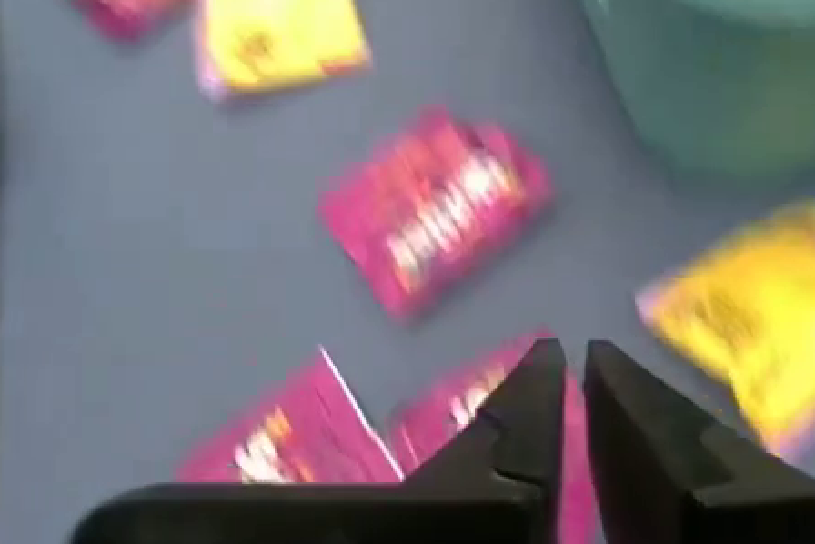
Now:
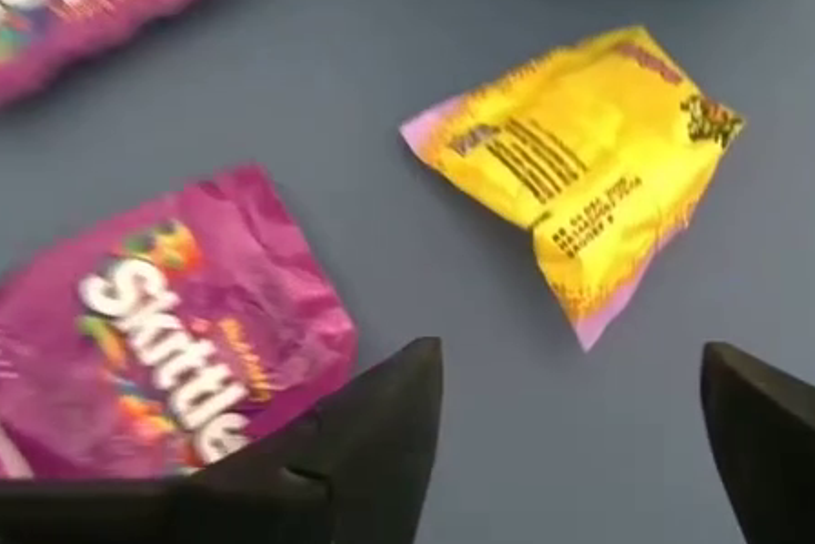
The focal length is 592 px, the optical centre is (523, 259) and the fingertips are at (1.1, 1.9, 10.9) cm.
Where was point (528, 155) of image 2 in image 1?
[725, 317]
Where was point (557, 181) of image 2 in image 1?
[747, 337]
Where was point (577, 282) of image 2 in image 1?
[767, 420]
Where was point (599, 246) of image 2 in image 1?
[781, 389]
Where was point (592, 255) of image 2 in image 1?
[776, 396]
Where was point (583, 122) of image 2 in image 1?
[766, 291]
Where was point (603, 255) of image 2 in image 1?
[786, 397]
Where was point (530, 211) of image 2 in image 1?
[728, 361]
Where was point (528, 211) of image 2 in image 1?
[727, 361]
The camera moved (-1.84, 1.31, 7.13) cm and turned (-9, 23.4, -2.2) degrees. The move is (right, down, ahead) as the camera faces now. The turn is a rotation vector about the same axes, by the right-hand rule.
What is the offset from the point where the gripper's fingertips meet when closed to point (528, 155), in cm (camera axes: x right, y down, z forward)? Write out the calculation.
Match in image 1: (725, 317)
Lens distortion: small
Corrected for the turn = (725, 317) rotated by (9, -23.4, 2.2) degrees = (475, 225)
Shift in y = 225 - 155 = 70 px
Pixels from centre = 225 - 259 = -34 px
Depth = (focal length * move down - pixels from centre * move ahead) / shift = (592 * 1.31 - (-34) * 7.13) / 70 = (775.52 - (-242.42)) / 70 = 1017.94 / 70 = 14.5 cm
Right of the camera = (x - centre x) * depth / focal length = (528 - 523) * 14.5 / 592 = 0.1 cm
Down from the camera = (y - centre y) * depth / focal length = (155 - 259) * 14.5 / 592 = -2.5 cm
Offset = (right, down, depth) - fingertips = (0.1, -2.5, 14.5) - (1.1, 1.9, 10.9) = (-1.0, -4.4, 3.6) cm
If I closed now, would that point be between the fingertips? no
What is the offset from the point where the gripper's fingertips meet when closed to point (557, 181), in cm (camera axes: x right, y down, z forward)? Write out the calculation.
Match in image 1: (747, 337)
Lens distortion: small
Corrected for the turn = (747, 337) rotated by (9, -23.4, 2.2) degrees = (493, 244)
Shift in x = 493 - 557 = -64 px
Pixels from centre = 493 - 523 = -30 px
Depth = (focal length * move right - pixels from centre * move ahead) / shift = (592 * (-1.84) - (-30) * 7.13) / (-64) = (-1089.28 - (-213.9)) / (-64) = -875.38 / (-64) = 13.7 cm
Right of the camera = (x - centre x) * depth / focal length = (557 - 523) * 13.7 / 592 = 0.8 cm
Down from the camera = (y - centre y) * depth / focal length = (181 - 259) * 13.7 / 592 = -1.8 cm
Offset = (right, down, depth) - fingertips = (0.8, -1.8, 13.7) - (1.1, 1.9, 10.9) = (-0.3, -3.7, 2.8) cm
If I closed now, would that point be between the fingertips? no
